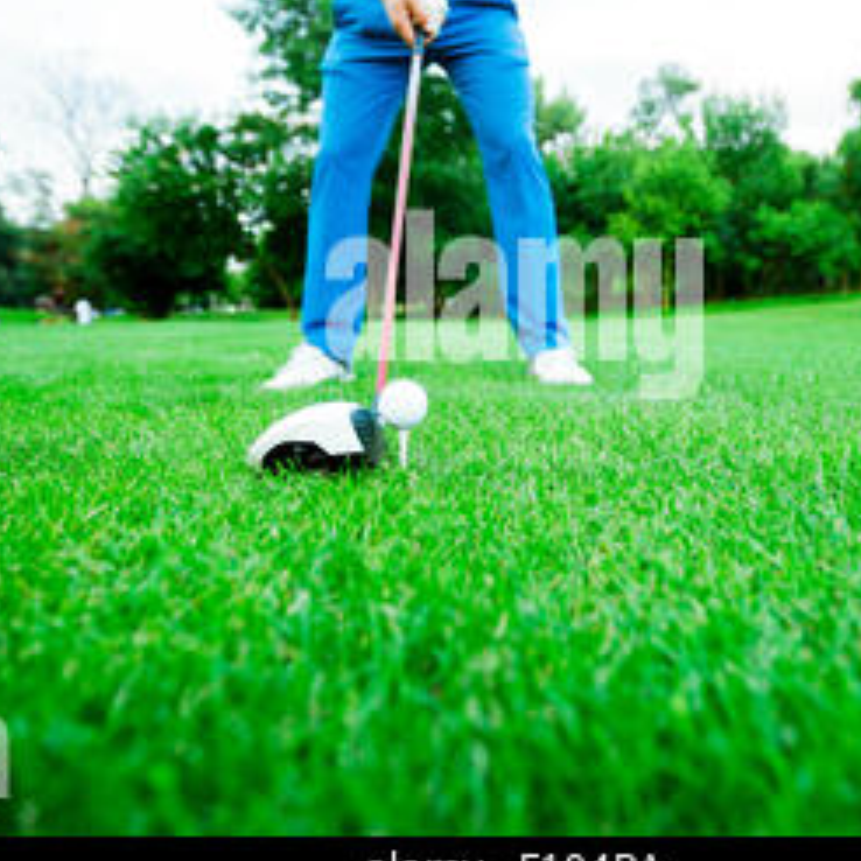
Looking at the golf club shaft and the blue jeans, the one further back is the blue jeans.
